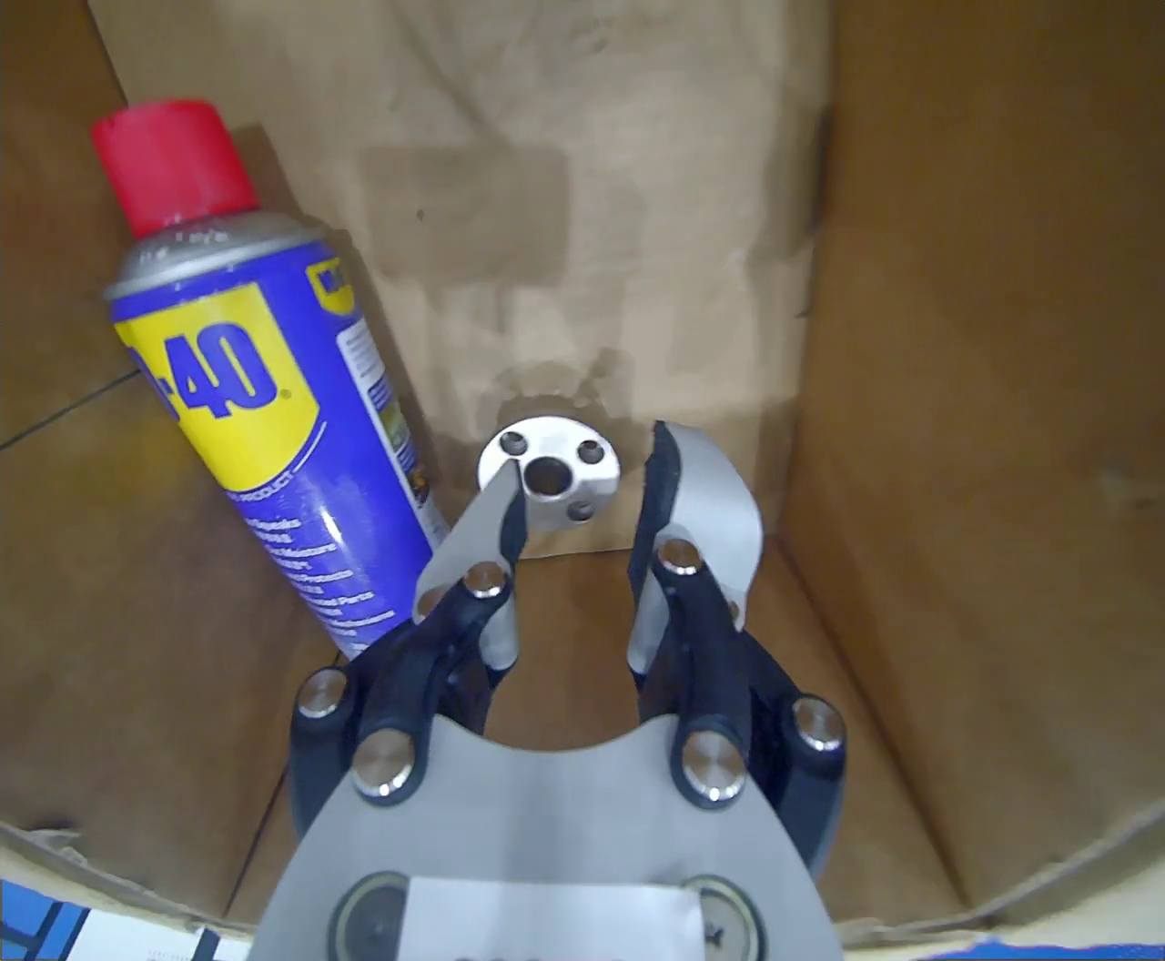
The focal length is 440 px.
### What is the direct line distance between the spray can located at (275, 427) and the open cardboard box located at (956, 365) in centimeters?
~17.3 cm

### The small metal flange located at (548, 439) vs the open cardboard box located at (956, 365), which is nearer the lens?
the open cardboard box

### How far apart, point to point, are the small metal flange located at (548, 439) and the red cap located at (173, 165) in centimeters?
~13.3 cm

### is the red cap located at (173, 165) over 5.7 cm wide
no

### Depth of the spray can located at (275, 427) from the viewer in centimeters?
~12.2 cm

